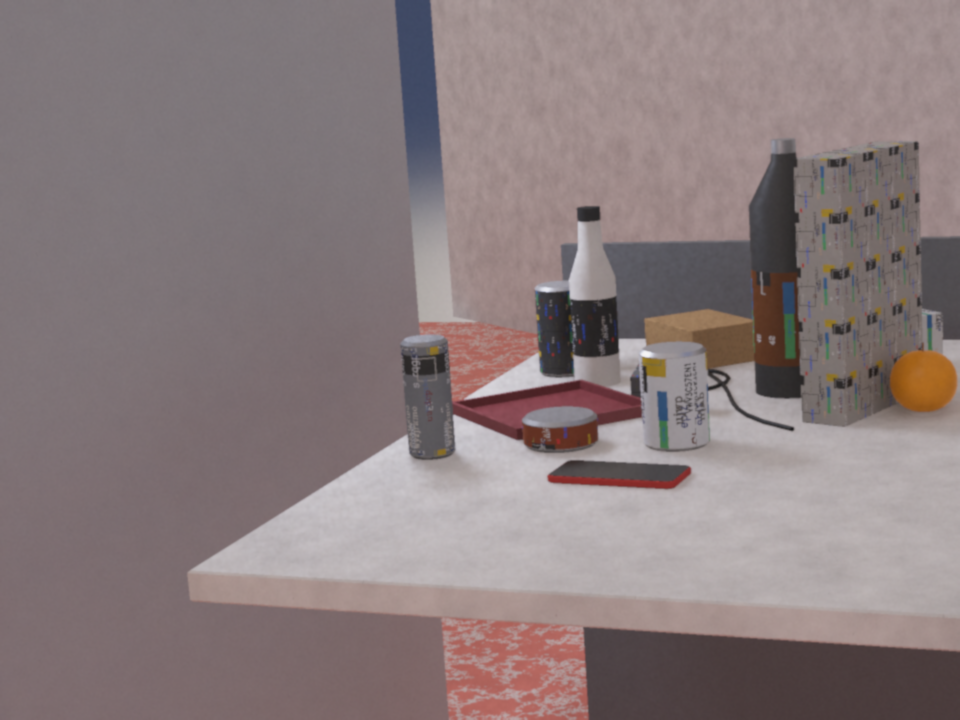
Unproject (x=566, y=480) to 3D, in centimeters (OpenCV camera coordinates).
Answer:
(9.0, 12.5, 181.1)

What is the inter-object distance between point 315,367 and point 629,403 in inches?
18.53

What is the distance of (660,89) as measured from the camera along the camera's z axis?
5841mm

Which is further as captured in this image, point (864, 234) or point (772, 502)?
point (864, 234)

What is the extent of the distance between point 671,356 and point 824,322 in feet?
0.645

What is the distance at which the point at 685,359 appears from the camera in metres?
1.888

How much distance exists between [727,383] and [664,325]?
179 millimetres

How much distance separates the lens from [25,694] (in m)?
1.764

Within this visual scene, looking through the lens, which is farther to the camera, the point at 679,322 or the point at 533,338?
the point at 533,338

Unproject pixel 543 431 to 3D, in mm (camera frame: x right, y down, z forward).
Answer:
(70, 79, 1937)

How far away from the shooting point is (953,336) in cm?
246.3

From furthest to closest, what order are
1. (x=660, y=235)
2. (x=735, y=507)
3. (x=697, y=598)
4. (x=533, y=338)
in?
1. (x=533, y=338)
2. (x=660, y=235)
3. (x=735, y=507)
4. (x=697, y=598)

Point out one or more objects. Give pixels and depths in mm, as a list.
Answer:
- can (554, 329): 2319 mm
- bottle (594, 305): 2238 mm

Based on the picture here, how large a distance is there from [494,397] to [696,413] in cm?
36.0

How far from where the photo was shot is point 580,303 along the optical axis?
2.244 m

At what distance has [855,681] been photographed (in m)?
2.620

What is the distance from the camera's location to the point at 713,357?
7.631ft

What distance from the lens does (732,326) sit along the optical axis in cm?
233.1
